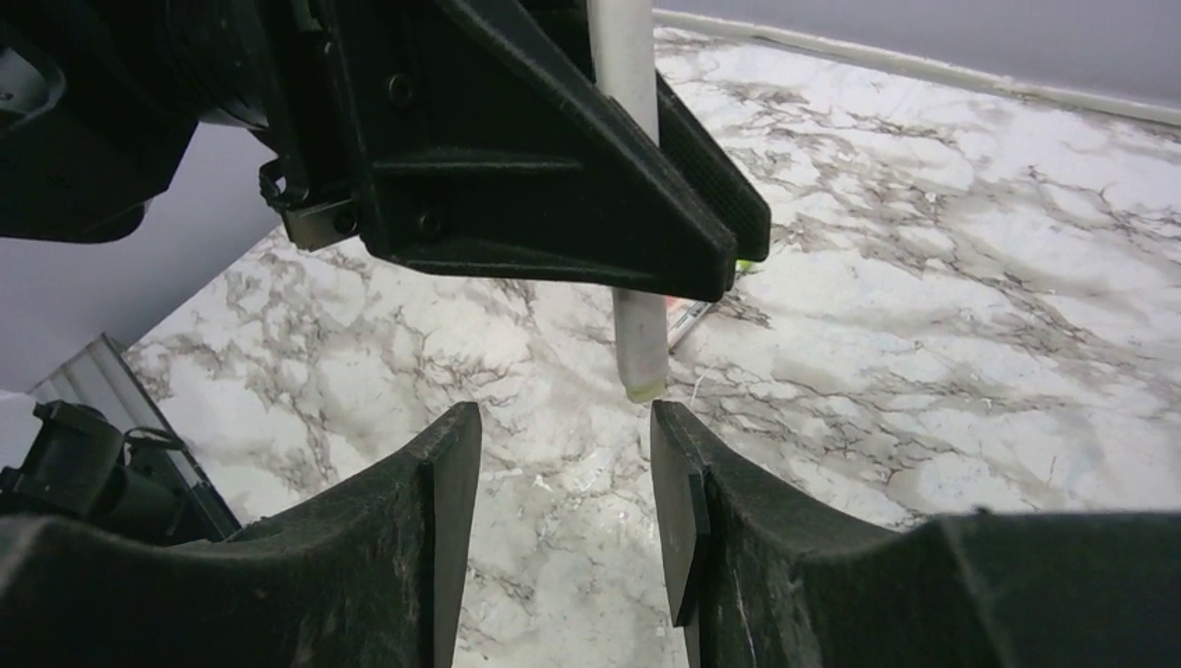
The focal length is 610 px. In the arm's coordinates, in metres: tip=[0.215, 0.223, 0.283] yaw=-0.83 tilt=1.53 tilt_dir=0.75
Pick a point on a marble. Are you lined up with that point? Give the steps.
Marble: at (932, 365)
Spot straight below the gripper: (687, 636)
Offset right in the image ≈ 0.187 m
Offset up in the image ≈ 0.161 m
Image right, in the arm's axes = (cos(yaw), sin(yaw)) = (cos(-0.83), sin(-0.83)) = (0.675, -0.738)
Image up, in the arm's axes = (-sin(yaw), cos(yaw)) = (0.738, 0.675)
Move = offset right × image right + offset up × image up = 0.187 × (0.675, -0.738) + 0.161 × (0.738, 0.675) = (0.245, -0.029) m
New position = tip + move = (0.215, 0.223) + (0.245, -0.029) = (0.460, 0.194) m
Distance to move = √(0.245² + (-0.029)²) = 0.247 m
Lined up (within 0.02 m)? 0.247 ≥ 0.02, so no
